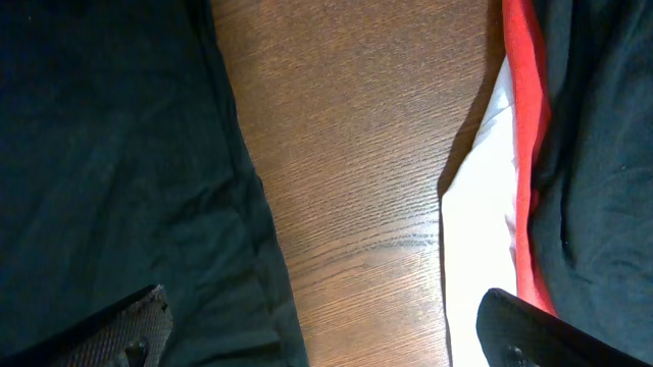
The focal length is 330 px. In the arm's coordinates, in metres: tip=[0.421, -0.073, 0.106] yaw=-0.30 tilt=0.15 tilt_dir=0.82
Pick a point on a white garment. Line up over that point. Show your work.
White garment: pixel (480, 197)
Spot straight below the gripper: (312, 182)
Gap right in the picture ≈ 0.108 m
Gap up in the picture ≈ -0.010 m
Picture right, in the arm's axes = (cos(yaw), sin(yaw)) = (cos(-0.30), sin(-0.30)) = (0.955, -0.296)
Picture up, in the arm's axes = (-sin(yaw), cos(yaw)) = (0.296, 0.955)
Move = gap right × picture right + gap up × picture up = 0.108 × (0.955, -0.296) + (-0.010) × (0.296, 0.955) = (0.100, -0.042) m
Goal = tip + move = (0.421, -0.073) + (0.100, -0.042) = (0.521, -0.115) m
Length of the move = √(0.100² + (-0.042)²) = 0.108 m
Lined up already (within 0.02 m)? 0.108 ≥ 0.02, so no
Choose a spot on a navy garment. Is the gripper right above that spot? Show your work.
Navy garment: pixel (135, 209)
Spot straight below the gripper: (312, 182)
Gap right in the picture ≈ -0.112 m
Gap up in the picture ≈ -0.017 m
Picture right, in the arm's axes = (cos(yaw), sin(yaw)) = (cos(-0.30), sin(-0.30)) = (0.955, -0.296)
Picture up, in the arm's axes = (-sin(yaw), cos(yaw)) = (0.296, 0.955)
Move = gap right × picture right + gap up × picture up = -0.112 × (0.955, -0.296) + (-0.017) × (0.296, 0.955) = (-0.112, 0.017) m
Goal = tip + move = (0.421, -0.073) + (-0.112, 0.017) = (0.309, -0.056) m
Length of the move = √((-0.112)² + 0.017²) = 0.113 m
Lined up (within 0.02 m)? 0.113 ≥ 0.02, so no
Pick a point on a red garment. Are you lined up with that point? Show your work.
Red garment: pixel (522, 36)
Spot straight below the gripper: (312, 182)
Gap right in the picture ≈ 0.111 m
Gap up in the picture ≈ 0.085 m
Picture right, in the arm's axes = (cos(yaw), sin(yaw)) = (cos(-0.30), sin(-0.30)) = (0.955, -0.296)
Picture up, in the arm's axes = (-sin(yaw), cos(yaw)) = (0.296, 0.955)
Move = gap right × picture right + gap up × picture up = 0.111 × (0.955, -0.296) + 0.085 × (0.296, 0.955) = (0.131, 0.048) m
Goal = tip + move = (0.421, -0.073) + (0.131, 0.048) = (0.552, -0.025) m
Length of the move = √(0.131² + 0.048²) = 0.140 m
Lined up (within 0.02 m)? 0.140 ≥ 0.02, so no
